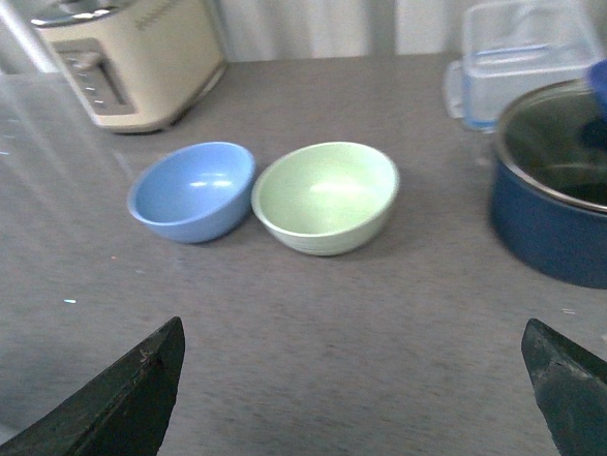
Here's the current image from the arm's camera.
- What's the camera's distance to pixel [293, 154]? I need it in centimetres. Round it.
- 41 centimetres
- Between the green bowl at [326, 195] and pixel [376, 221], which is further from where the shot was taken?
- The green bowl at [326, 195]
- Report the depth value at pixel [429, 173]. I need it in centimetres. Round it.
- 42 centimetres
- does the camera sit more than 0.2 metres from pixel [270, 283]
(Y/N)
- Y
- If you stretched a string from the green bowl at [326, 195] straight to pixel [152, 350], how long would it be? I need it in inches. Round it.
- 14 inches
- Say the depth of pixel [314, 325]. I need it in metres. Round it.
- 0.35 metres
